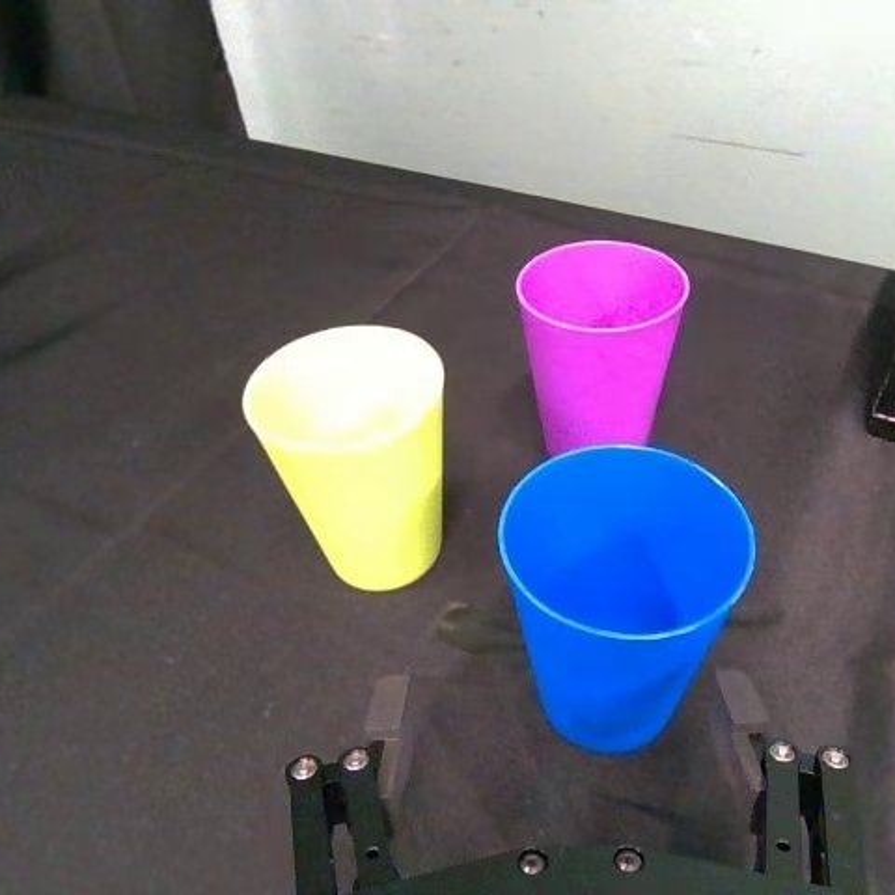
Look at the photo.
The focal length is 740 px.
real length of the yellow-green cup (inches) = 3.6
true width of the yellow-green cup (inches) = 2.1
